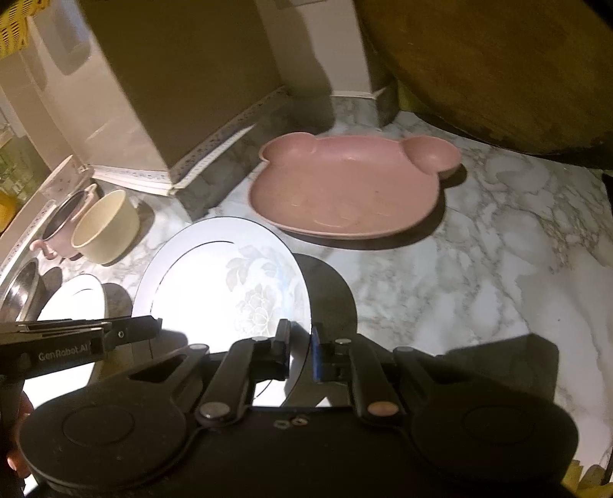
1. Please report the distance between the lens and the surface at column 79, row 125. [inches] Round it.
14 in
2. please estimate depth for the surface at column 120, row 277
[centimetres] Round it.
33 cm
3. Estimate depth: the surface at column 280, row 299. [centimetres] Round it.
17 cm
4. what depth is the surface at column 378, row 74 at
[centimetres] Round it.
33 cm
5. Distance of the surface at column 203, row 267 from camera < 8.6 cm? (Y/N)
N
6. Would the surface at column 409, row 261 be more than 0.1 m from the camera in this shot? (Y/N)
Y
